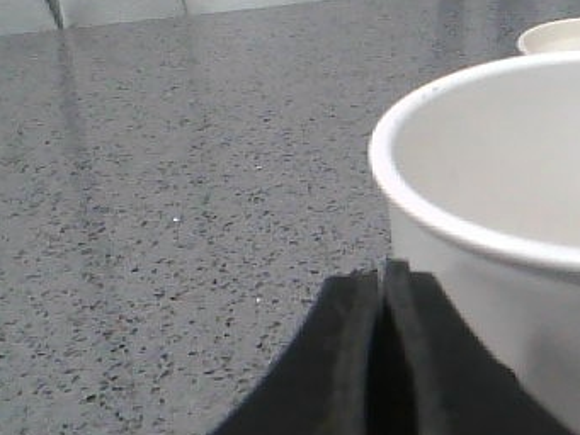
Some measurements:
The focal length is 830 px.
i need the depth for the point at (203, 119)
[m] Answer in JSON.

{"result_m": 0.420}

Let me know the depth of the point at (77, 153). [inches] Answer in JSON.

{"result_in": 15.8}

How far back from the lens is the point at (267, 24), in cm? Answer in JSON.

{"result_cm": 55.4}

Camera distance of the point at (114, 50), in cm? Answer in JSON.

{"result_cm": 54.5}

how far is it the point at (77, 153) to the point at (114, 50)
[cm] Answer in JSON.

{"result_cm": 16.3}

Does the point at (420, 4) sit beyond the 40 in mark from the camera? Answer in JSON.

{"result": false}

